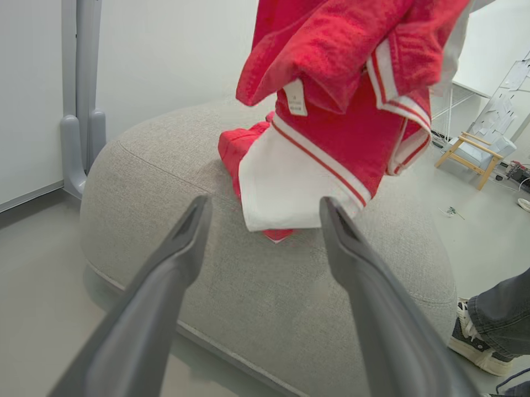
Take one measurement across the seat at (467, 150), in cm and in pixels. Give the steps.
Physical span ≈ 44.1 cm
Edge pixels: (451, 140), (494, 166)
Span in the image = √((494 - 451)² + (166 - 140)²) = 50 px
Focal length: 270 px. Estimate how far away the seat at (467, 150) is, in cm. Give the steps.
Depth = focal length · physical span / span in the image = 270 · 44.1 / 50 = 238.1 cm
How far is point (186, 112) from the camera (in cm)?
47.6
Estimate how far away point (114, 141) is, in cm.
38.7
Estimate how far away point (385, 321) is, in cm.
6.1
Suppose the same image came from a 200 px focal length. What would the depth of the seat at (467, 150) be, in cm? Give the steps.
Depth = focal length · physical span / span in the image = 200 · 44.1 / 50 = 176.4 cm
